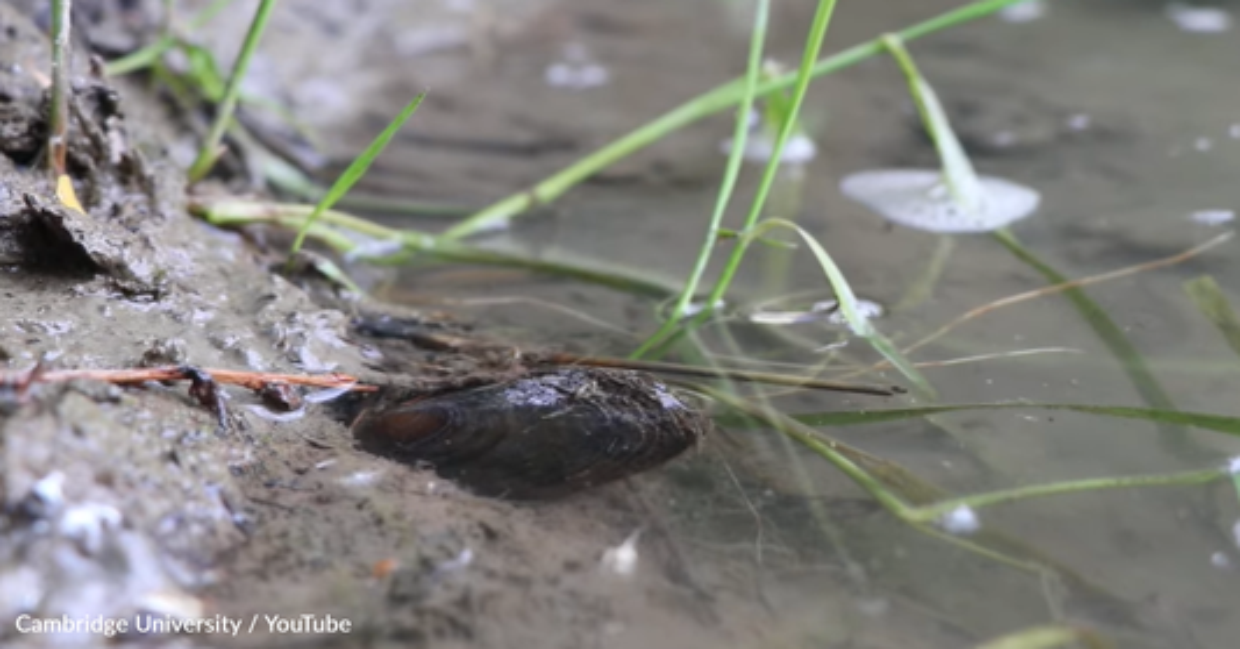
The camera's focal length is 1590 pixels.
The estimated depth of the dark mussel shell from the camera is 33 cm.
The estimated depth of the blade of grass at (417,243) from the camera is 45 cm.
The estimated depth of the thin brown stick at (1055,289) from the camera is 42 cm.
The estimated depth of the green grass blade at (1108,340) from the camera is 39 cm.
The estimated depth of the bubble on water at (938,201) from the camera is 48 cm.
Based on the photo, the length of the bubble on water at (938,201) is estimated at 6 cm.
